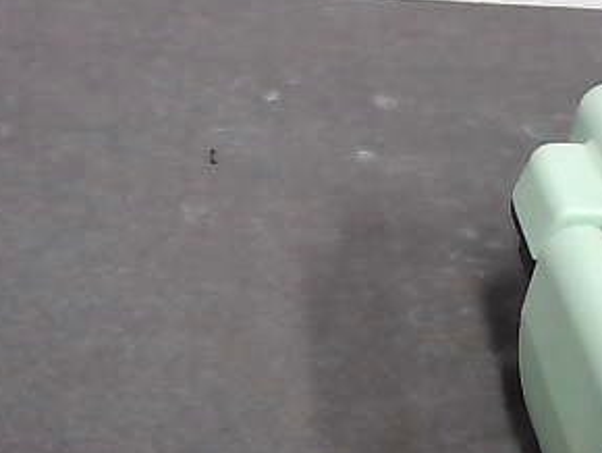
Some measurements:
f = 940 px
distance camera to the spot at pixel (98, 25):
23.8 in
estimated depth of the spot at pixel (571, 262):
10.3 in
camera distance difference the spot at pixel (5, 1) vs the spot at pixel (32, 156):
7.4 in
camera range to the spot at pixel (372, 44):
24.1 in
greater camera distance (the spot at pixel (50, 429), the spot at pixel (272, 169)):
the spot at pixel (272, 169)
